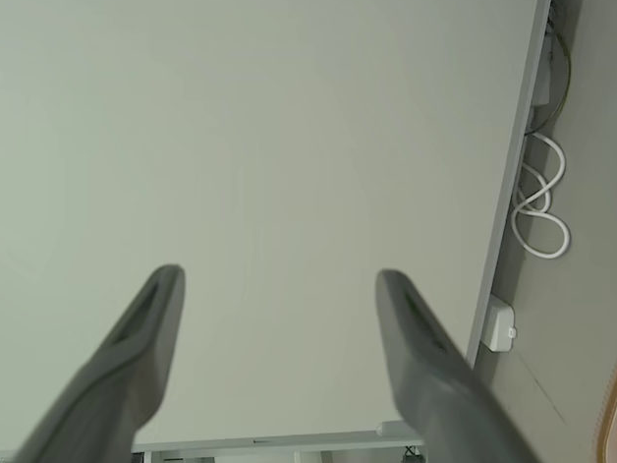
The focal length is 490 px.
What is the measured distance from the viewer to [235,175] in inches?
28.80

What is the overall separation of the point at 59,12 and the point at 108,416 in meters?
0.687

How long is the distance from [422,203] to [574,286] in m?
0.261

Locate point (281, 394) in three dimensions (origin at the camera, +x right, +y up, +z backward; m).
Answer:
(-0.056, -0.324, -0.933)

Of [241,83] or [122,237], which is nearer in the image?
[241,83]

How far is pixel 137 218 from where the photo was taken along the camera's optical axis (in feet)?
2.426

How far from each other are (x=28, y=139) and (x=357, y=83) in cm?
47.6

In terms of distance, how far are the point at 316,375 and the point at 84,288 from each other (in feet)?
1.496

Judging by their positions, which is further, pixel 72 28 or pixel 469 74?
pixel 469 74

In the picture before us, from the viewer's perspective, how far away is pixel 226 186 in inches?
29.00

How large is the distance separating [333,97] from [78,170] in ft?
1.278

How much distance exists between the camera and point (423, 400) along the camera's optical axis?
7.9 centimetres

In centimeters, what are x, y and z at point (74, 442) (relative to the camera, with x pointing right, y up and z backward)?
(-3.3, -2.9, -6.3)

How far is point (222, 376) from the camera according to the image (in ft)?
2.936

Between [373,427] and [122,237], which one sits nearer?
[122,237]

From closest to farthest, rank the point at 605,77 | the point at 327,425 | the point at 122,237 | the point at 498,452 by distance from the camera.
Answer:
the point at 498,452
the point at 605,77
the point at 122,237
the point at 327,425

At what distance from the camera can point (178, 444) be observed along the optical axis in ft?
3.154

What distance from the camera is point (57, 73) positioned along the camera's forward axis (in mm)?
636

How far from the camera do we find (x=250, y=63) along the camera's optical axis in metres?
0.666

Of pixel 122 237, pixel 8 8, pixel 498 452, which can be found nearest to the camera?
pixel 498 452

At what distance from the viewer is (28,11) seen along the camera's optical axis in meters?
0.601

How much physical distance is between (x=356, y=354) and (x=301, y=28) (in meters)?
0.577

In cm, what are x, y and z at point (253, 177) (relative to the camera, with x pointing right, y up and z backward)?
(-8.5, 8.2, -73.5)
